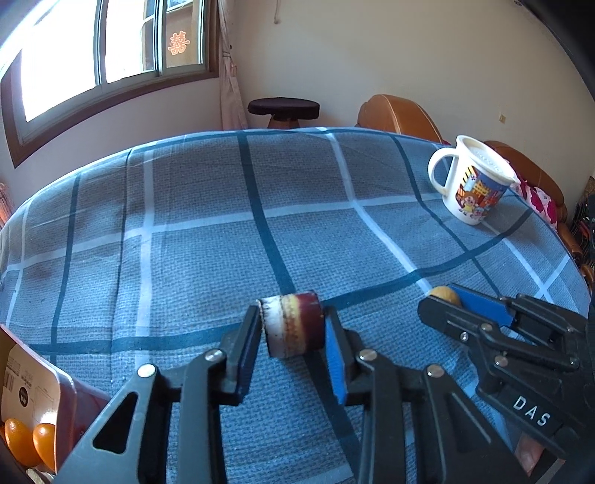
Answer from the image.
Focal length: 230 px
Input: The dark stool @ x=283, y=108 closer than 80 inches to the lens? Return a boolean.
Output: True
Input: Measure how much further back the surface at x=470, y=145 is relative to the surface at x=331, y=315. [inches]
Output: Approximately 4.1 inches
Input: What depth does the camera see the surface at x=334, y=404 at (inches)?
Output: Approximately 4.2 inches
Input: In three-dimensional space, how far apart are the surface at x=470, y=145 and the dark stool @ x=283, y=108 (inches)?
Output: Approximately 65.5 inches
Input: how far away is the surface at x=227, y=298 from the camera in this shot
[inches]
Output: Approximately 5.8 inches
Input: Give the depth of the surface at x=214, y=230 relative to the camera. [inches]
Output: Approximately 7.4 inches
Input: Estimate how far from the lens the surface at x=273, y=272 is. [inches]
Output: Approximately 6.5 inches
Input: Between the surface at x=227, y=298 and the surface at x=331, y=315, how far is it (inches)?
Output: Approximately 2.9 inches
